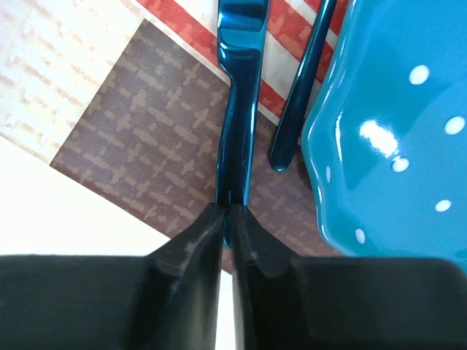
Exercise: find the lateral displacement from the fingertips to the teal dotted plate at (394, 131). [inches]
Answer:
From here, 2.9 in to the right.
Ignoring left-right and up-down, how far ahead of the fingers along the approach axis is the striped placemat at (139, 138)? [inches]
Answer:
About 0.7 in.
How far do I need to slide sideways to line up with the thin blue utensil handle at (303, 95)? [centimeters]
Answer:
It comes to 3.4 cm to the right.
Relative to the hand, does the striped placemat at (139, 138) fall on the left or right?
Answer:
The answer is left.
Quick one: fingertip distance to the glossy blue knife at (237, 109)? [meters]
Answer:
About 0.052 m straight-line.
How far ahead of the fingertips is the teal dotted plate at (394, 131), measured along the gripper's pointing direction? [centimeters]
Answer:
1.3 cm ahead.
